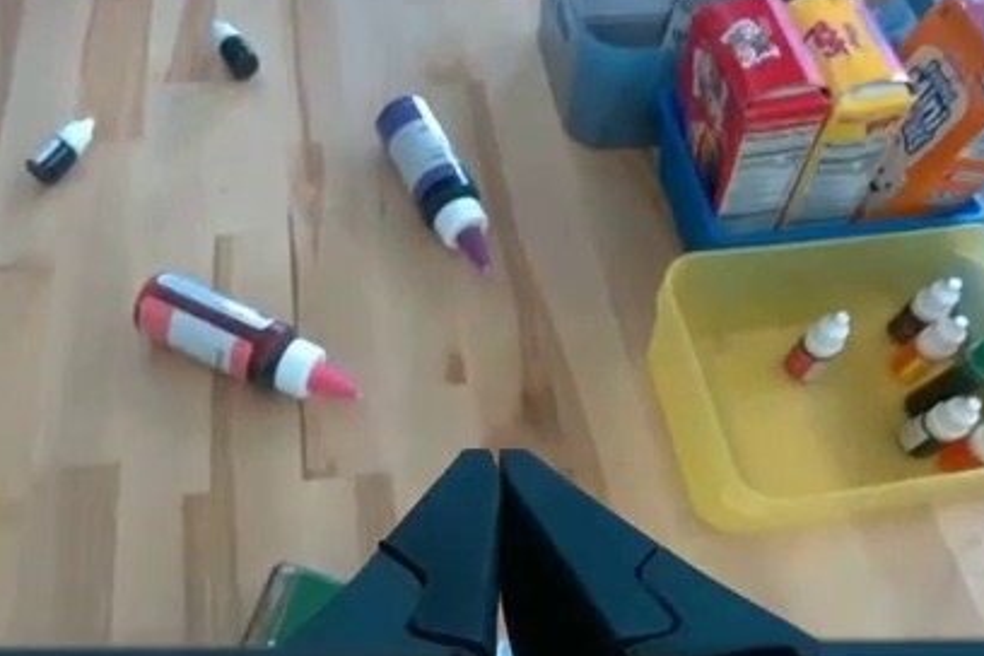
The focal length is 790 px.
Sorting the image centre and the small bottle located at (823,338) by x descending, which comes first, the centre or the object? the object
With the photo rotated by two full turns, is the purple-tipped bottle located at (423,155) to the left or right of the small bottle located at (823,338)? left
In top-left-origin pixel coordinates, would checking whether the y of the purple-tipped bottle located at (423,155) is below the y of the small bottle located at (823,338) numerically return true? yes
